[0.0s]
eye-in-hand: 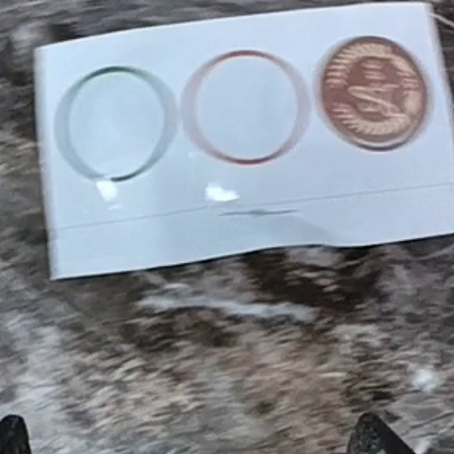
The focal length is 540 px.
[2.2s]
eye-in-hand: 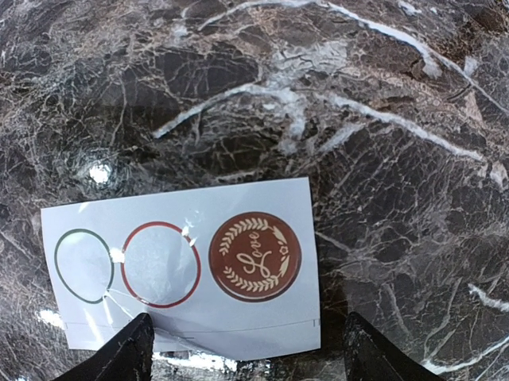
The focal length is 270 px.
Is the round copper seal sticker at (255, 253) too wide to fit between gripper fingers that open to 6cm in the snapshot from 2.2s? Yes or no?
No

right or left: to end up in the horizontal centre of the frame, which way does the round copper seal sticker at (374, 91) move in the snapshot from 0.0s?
Left

